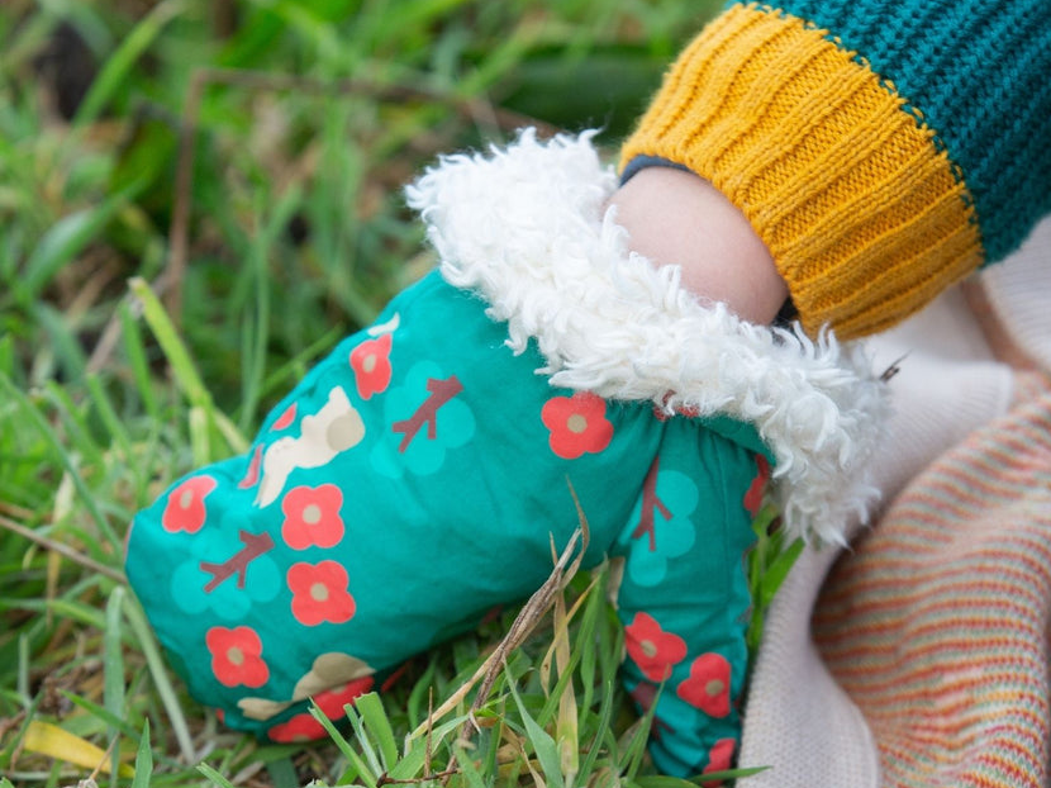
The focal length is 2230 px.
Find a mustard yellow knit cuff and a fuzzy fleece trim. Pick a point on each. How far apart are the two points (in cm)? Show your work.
Mustard yellow knit cuff: at (817, 167), depth ≈ 40.9 cm
Fuzzy fleece trim: at (648, 323), depth ≈ 39.8 cm
Gap in the image plane ≈ 4.3 cm
Depth gap = 40.9 - 39.8 = 1.1 cm
Total distance = sqrt(gap in the image plane^2 + depth gap^2) = sqrt(4.3^2 + 1.1^2) = 4.4 cm
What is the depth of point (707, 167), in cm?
41.1
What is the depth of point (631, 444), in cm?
41.0
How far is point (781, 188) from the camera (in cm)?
40.9
